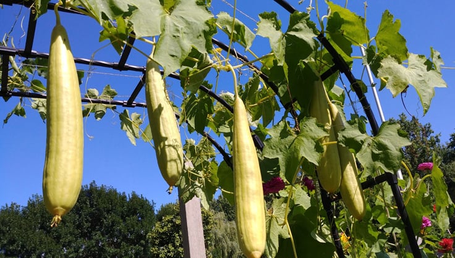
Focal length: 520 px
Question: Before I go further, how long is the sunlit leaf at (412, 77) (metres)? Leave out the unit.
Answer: 0.174

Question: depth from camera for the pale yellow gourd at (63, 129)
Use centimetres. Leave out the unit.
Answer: 100.5

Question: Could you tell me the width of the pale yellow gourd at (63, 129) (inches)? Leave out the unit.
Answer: 2.7

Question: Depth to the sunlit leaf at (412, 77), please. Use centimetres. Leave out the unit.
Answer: 132.1

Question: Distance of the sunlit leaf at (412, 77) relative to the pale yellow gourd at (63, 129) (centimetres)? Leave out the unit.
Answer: 85.1

